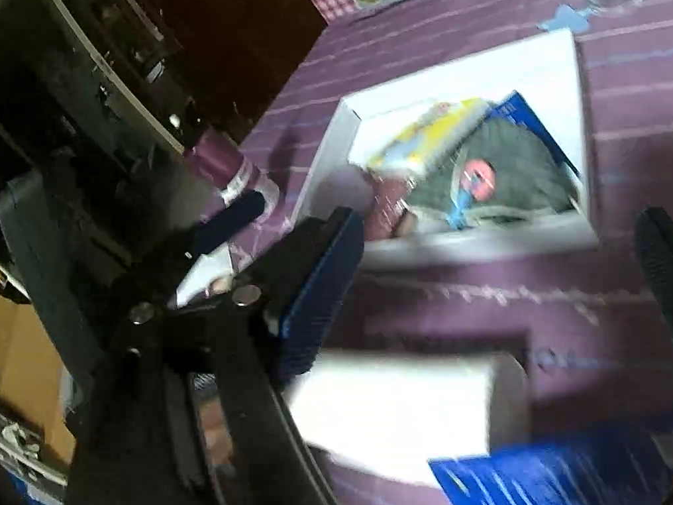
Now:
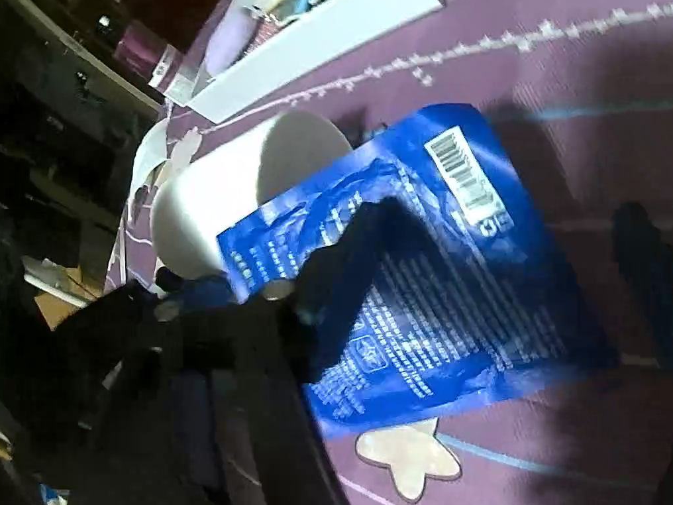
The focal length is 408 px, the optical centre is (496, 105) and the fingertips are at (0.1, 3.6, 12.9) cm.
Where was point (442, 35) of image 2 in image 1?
[602, 275]
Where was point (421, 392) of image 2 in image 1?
out of view
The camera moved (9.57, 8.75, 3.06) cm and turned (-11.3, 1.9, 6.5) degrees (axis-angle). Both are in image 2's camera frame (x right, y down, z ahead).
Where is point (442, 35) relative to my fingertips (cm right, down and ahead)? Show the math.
In image 1: (602, 275)
Lens distortion: too large to triangulate
Depth by eye ~ 21.8 cm
Right of the camera = (x - centre x) * depth / focal length = (442 - 496) * 21.8 / 408 = -2.9 cm
Down from the camera = (y - centre y) * depth / focal length = (35 - 105) * 21.8 / 408 = -3.7 cm
From the fingertips = (right, down, depth) - fingertips = (-2.9, -3.7, 21.8) - (0.1, 3.6, 12.9) = (-3.0, -7.3, 8.9) cm
Would closing now pinch that exact spot? no
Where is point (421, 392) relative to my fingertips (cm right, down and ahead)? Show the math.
In image 1: out of view, so can't triangulate
Depth by eye ~ 11.0 cm
Right of the camera ~ -2.5 cm
Down from the camera ~ 9.6 cm
From the fingertips = (right, down, depth) - fingertips = (-2.5, 9.6, 11.0) - (0.1, 3.6, 12.9) = (-2.6, 6.0, -1.9) cm
Would closing now pinch that exact spot? no
